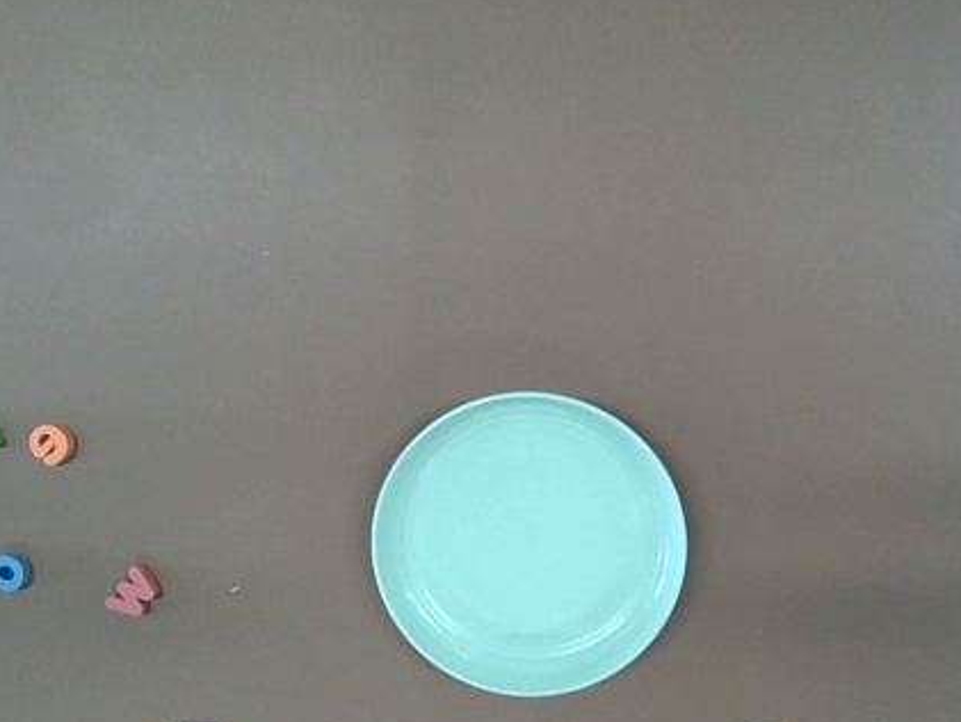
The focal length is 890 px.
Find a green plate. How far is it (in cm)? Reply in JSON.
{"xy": [528, 542], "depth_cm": 57.4}
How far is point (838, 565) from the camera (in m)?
0.572
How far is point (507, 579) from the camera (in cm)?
57.9
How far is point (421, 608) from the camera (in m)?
0.577
